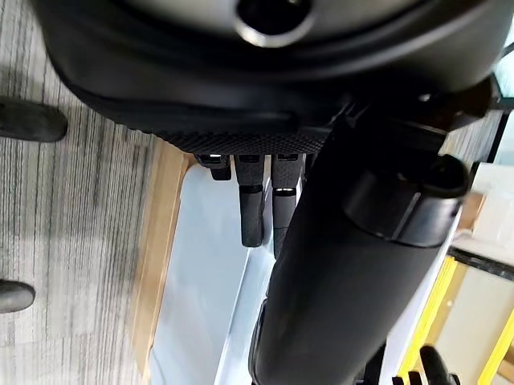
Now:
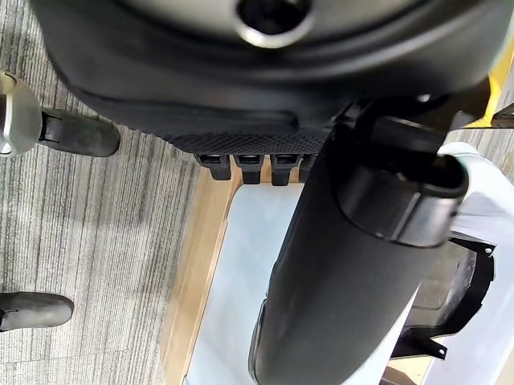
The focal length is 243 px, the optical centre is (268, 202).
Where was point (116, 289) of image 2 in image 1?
[76, 274]
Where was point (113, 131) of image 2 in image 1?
[59, 116]
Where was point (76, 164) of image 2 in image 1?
[23, 151]
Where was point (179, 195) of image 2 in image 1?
[134, 179]
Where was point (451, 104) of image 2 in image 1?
on the gripper
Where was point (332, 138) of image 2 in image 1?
on the gripper
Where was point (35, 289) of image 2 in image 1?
out of view
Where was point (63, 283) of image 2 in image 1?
[20, 270]
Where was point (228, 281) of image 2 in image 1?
[181, 255]
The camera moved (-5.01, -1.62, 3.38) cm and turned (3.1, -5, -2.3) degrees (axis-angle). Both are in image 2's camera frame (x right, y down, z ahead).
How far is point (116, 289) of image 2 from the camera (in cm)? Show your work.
In image 1: (76, 274)
Lens distortion: small
With the camera's turn undone = (76, 274) rotated by (-3.1, 5, 2.3) degrees = (103, 276)
Shift in x = 103 - 116 = -13 px
Pixels from centre = 103 - 268 = -165 px
Depth = (focal length · move right - pixels from centre · move ahead) / shift = (243 · (-5.01) - (-165) · 3.38) / (-13) = (-1217.43 - (-557.7)) / (-13) = -659.73 / (-13) = 50.7 cm
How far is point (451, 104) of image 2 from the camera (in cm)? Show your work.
In image 1: it moves with the camera, so can't triangulate
Depth ≈ 5.7 cm
